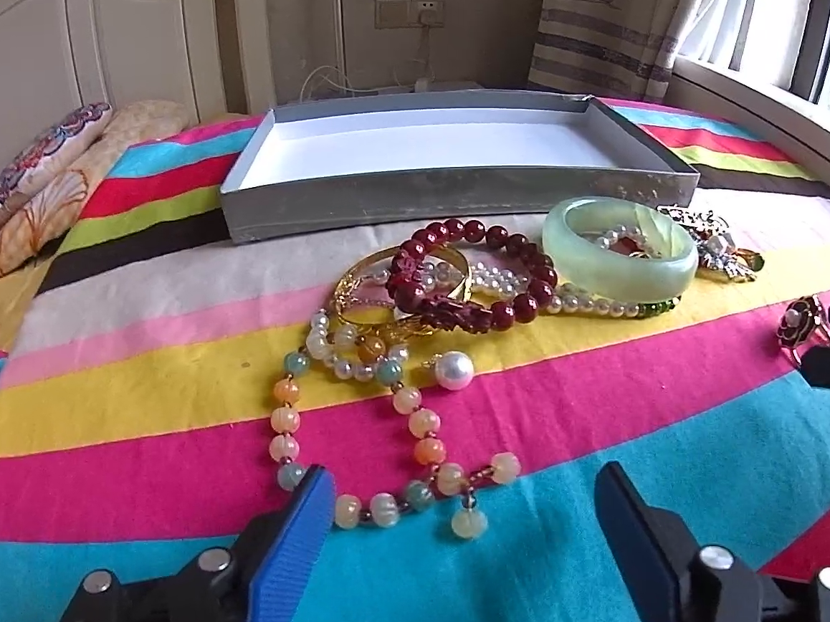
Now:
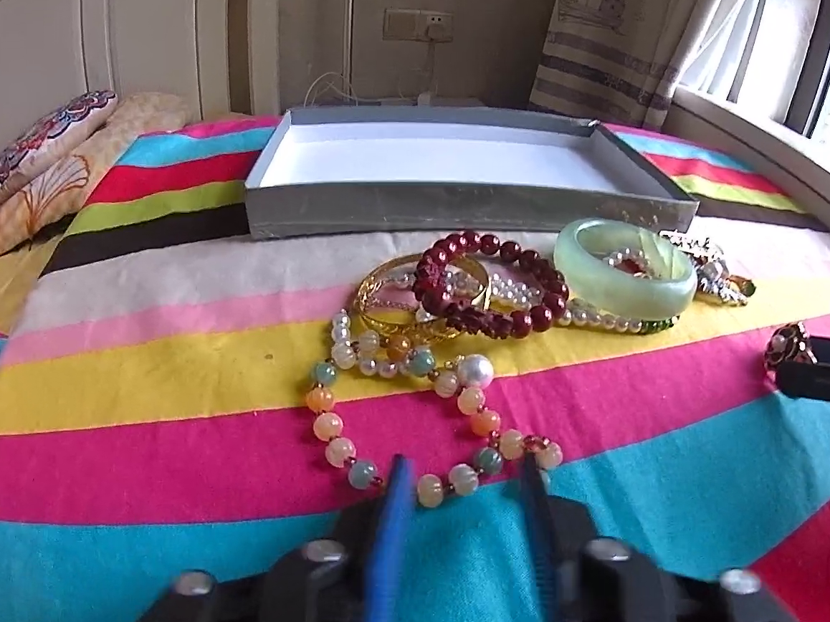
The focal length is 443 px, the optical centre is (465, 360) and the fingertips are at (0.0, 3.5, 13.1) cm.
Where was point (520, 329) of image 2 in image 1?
[501, 321]
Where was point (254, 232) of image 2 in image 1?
[235, 236]
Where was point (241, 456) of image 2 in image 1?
[218, 470]
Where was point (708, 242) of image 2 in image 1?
[712, 215]
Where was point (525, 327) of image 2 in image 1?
[507, 319]
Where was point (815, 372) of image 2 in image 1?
out of view
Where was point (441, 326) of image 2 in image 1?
[416, 324]
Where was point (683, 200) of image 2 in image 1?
[683, 171]
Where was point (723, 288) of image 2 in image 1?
[729, 263]
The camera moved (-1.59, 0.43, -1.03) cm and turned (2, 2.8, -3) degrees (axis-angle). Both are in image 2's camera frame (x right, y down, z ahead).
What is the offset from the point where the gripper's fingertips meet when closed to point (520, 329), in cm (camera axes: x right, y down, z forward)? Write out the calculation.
In image 1: (501, 321)
Lens distortion: small
Without the rotation = (501, 321) rotated by (-2, -2.8, 3) degrees = (481, 338)
Parallax in x = 481 − 520 = -39 px
Pixels from centre = 481 − 465 = 16 px
Depth = (focal length × move right − pixels from centre × move ahead) ÷ parallax = (443 × (-1.59) − 16 × (-1.03)) ÷ (-39) = (-704.37 − (-16.48)) ÷ (-39) = -687.89 ÷ (-39) = 17.6 cm
Right of the camera = (x − centre x) × depth ÷ focal length = (520 − 465) × 17.6 ÷ 443 = 2.2 cm
Down from the camera = (y − centre y) × depth ÷ focal length = (329 − 360) × 17.6 ÷ 443 = -1.2 cm
From the fingertips = (right, down, depth) − fingertips = (2.2, -1.2, 17.6) − (0.0, 3.5, 13.1) = (2.2, -4.7, 4.5) cm
Would the fingertips close on that exact spot? no
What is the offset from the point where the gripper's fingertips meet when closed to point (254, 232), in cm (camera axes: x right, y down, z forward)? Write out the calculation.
In image 1: (235, 236)
Lens distortion: too large to triangulate
Estimated depth ≈ 21.7 cm
Right of the camera ≈ -11.6 cm
Down from the camera ≈ -7.0 cm
From the fingertips = (right, down, depth) − fingertips = (-11.6, -7.0, 21.7) − (0.0, 3.5, 13.1) = (-11.6, -10.5, 8.6) cm
Would the fingertips close on that exact spot? no
